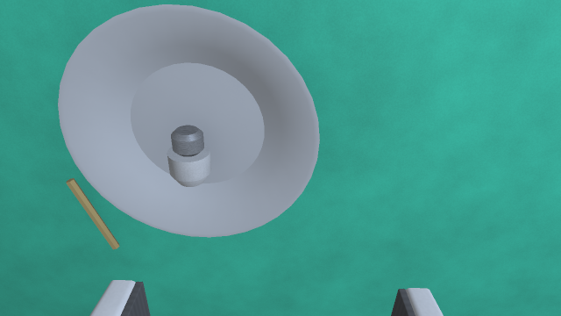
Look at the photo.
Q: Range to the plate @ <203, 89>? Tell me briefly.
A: It's about 201 millimetres away.
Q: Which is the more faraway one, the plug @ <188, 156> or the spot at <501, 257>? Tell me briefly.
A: That's the spot at <501, 257>.
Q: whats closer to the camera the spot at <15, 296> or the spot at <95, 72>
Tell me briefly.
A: The spot at <95, 72> is in front.
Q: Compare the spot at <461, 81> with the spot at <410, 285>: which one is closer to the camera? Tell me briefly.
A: The spot at <461, 81> is closer to the camera.
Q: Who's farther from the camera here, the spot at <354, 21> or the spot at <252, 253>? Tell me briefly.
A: The spot at <252, 253> is the farther one.
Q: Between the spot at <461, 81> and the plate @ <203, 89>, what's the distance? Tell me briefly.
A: My estimate is 147 millimetres.
